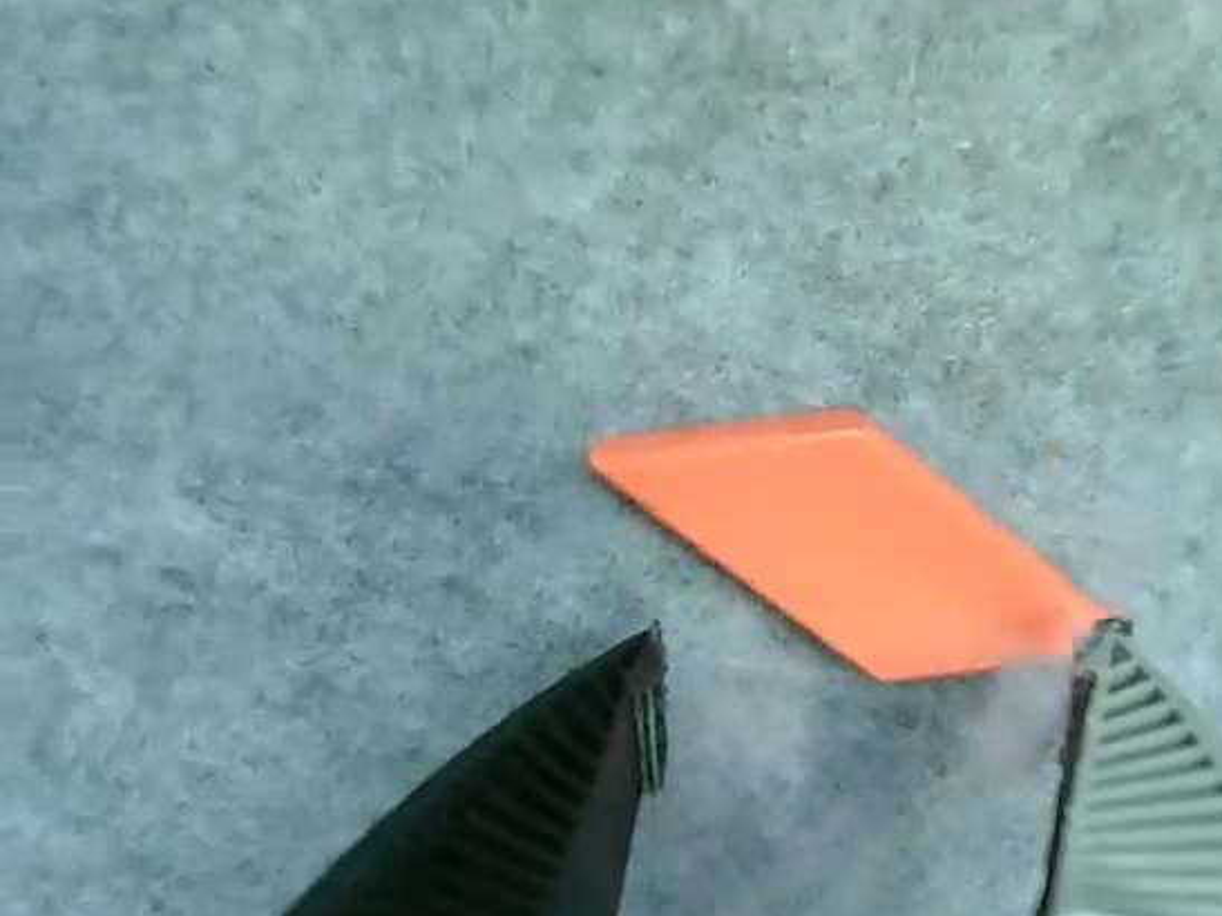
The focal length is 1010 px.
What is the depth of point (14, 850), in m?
0.151
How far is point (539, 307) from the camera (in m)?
0.126
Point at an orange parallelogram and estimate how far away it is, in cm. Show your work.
Position in the image: (816, 510)
Edge pixels: (788, 613), (908, 451)
Size in pixels = sqrt((908 - 788)**2 + (613 - 451)**2) = 202 px
Physical size ~ 2.5 cm
Distance = focal length * physical size / size in pixels = 1010 * 2.5 / 202 = 12.5 cm
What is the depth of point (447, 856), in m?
0.091
